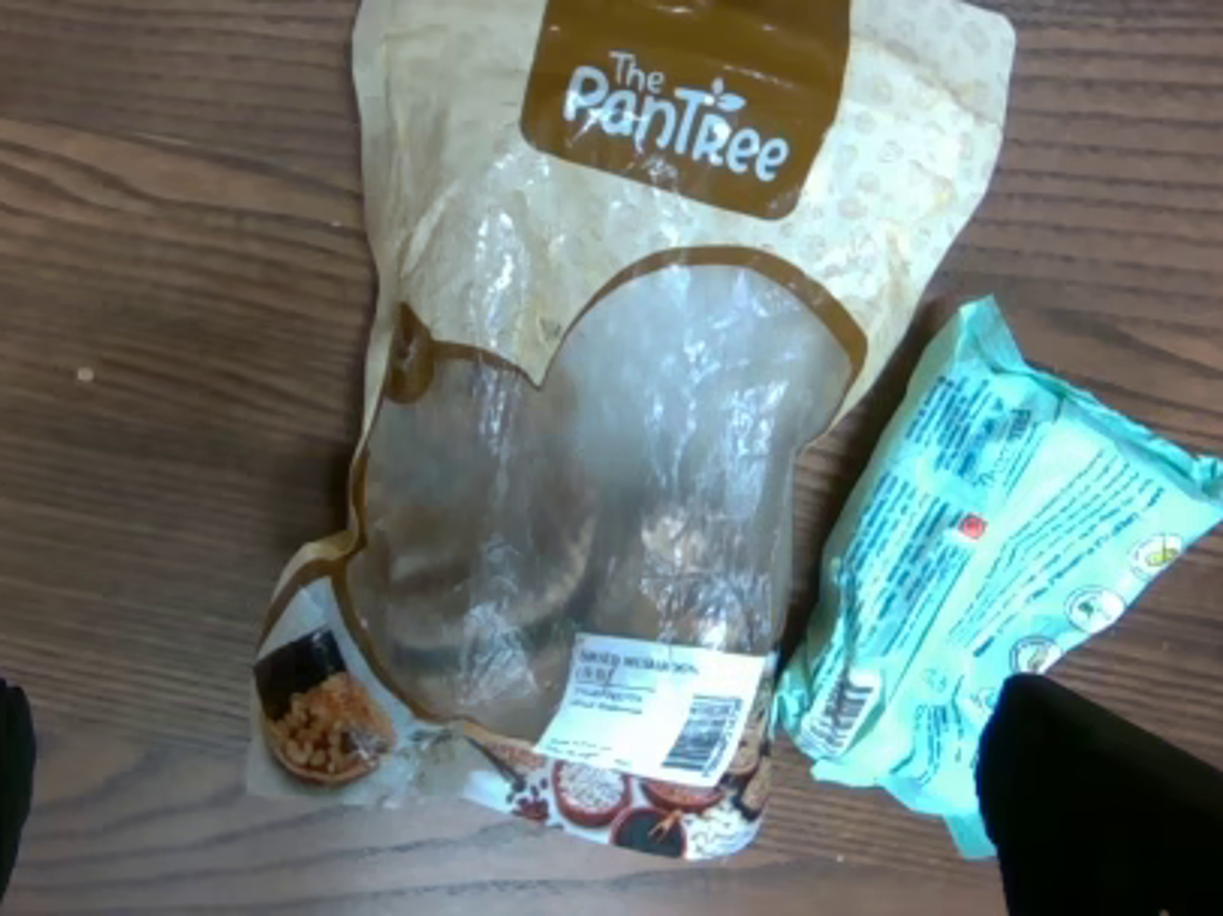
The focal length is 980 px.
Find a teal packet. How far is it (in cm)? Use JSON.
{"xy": [1025, 507], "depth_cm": 22.6}
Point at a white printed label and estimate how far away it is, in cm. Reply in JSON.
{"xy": [658, 700], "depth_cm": 22.9}
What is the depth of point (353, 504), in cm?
23.8
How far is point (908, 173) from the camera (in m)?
0.228
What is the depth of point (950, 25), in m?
0.233
